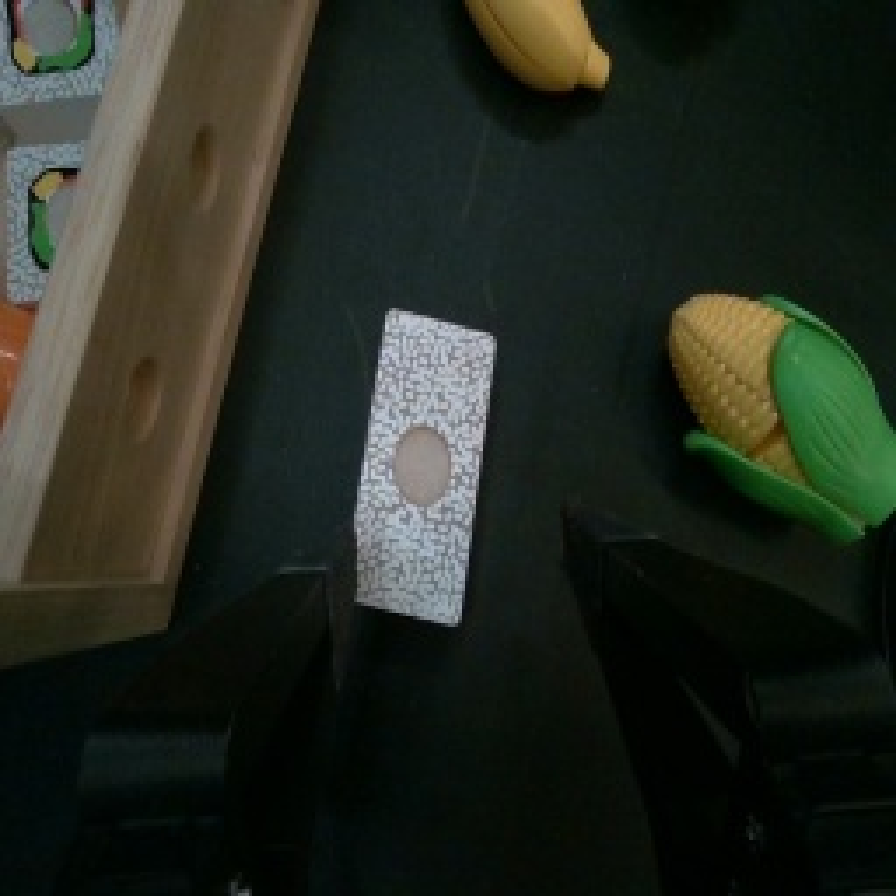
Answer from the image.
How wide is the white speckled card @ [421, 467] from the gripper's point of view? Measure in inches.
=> about 1.4 inches
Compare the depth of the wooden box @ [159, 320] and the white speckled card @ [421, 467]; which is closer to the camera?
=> the wooden box
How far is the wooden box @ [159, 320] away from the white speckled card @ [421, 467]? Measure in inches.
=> about 3.2 inches
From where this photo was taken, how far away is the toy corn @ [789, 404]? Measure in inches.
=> about 6.5 inches
